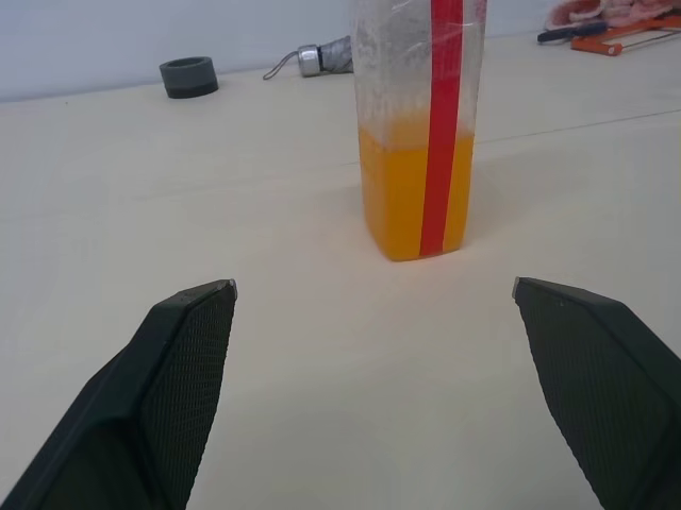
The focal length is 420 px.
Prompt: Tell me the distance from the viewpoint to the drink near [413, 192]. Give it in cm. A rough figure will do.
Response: ~19 centimeters

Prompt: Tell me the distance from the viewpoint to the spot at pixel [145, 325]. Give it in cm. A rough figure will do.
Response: ~7 centimeters

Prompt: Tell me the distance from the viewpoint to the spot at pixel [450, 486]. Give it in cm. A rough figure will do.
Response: ~11 centimeters

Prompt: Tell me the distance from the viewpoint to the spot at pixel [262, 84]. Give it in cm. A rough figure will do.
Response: ~54 centimeters

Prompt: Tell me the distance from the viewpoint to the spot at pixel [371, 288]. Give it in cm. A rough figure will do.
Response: ~20 centimeters

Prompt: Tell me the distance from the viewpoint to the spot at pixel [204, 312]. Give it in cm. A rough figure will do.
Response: ~8 centimeters

